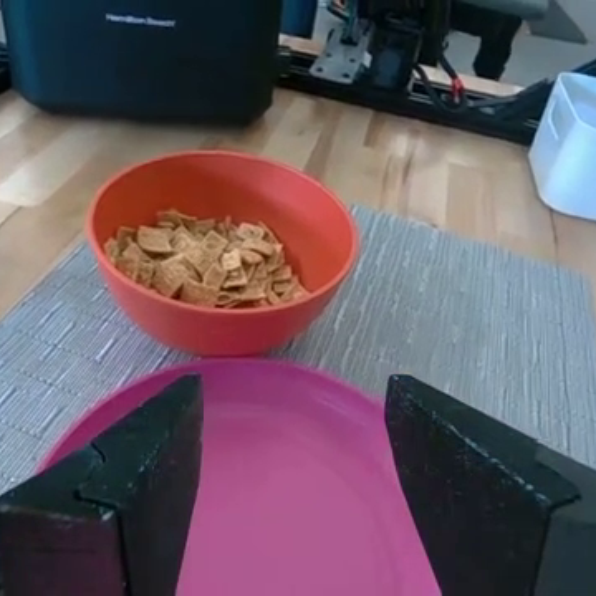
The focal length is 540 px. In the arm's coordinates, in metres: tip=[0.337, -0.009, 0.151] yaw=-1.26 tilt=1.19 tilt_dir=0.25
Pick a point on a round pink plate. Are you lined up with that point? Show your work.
Round pink plate: at (292, 495)
Where the gripper would land if lowered vertically: below the image
Error right in the image: about 0.032 m
Error up in the image: about 0.062 m
Image right, in the arm's axes = (cos(yaw), sin(yaw)) = (cos(-1.26), sin(-1.26)) = (0.306, -0.952)
Image up, in the arm's axes = (-sin(yaw), cos(yaw)) = (0.952, 0.306)
Move = error right * image right + error up * image up = 0.032 * (0.306, -0.952) + 0.062 * (0.952, 0.306) = (0.069, -0.011) m
New position = tip + move = (0.337, -0.009) + (0.069, -0.011) = (0.406, -0.020) m
Distance to move = sqrt(0.069^2 + (-0.011)^2) = 0.070 m
Lined up (within 0.02 m)? 0.070 >= 0.02, so no
